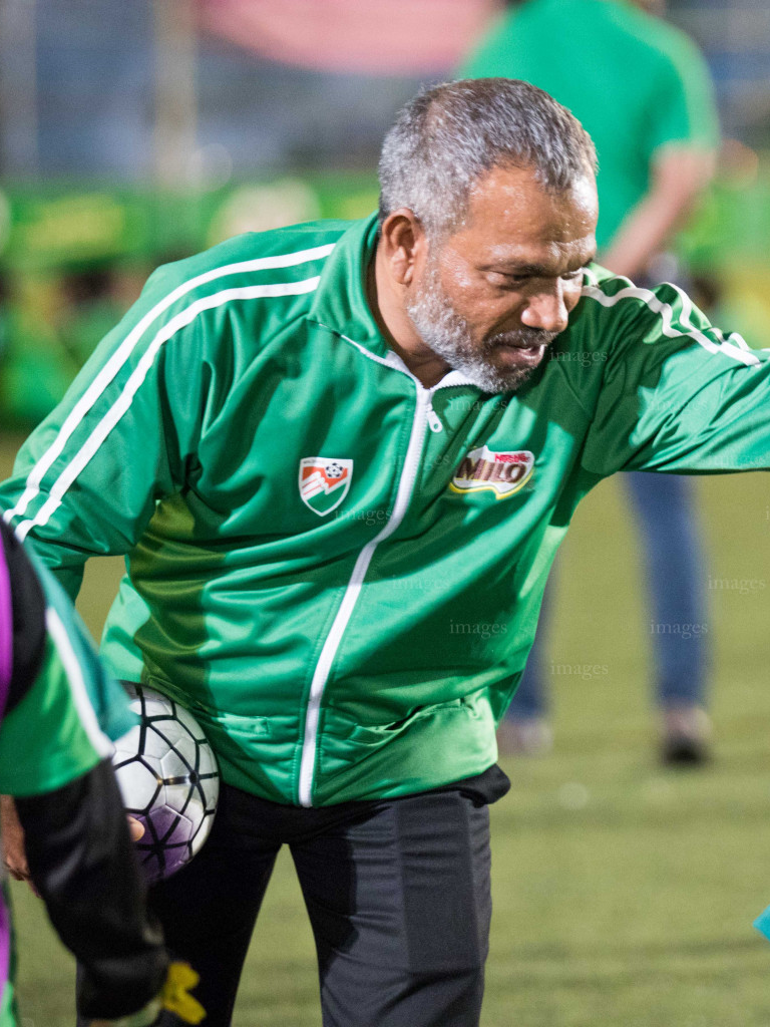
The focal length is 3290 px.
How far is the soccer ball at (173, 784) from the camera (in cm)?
439.8
